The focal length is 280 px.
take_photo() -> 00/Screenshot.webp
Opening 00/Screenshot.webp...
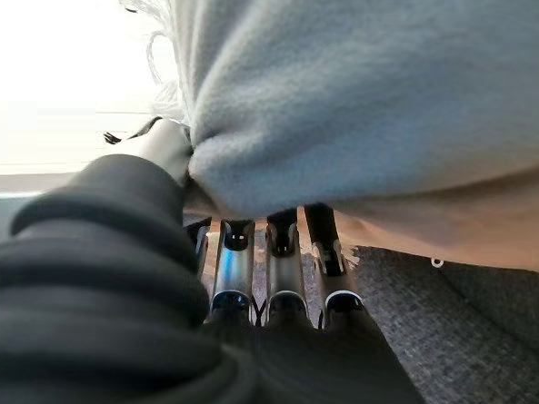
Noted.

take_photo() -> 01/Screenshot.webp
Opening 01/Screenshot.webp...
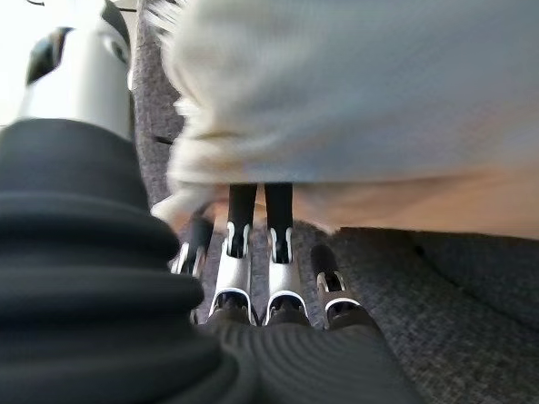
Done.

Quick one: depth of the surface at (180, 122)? 0.368m
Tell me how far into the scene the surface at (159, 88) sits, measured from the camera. 0.360m
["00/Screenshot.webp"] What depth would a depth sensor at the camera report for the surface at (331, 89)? 0.065m
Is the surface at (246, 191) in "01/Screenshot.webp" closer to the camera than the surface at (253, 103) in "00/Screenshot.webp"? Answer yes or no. no
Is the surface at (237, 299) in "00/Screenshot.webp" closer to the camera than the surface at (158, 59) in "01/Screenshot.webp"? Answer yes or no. yes
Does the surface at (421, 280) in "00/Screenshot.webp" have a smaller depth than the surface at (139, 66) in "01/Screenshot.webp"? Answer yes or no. no
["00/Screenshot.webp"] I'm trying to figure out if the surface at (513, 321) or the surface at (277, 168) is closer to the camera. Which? the surface at (277, 168)
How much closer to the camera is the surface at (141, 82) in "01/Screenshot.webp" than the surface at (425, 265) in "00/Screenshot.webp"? 0.074m
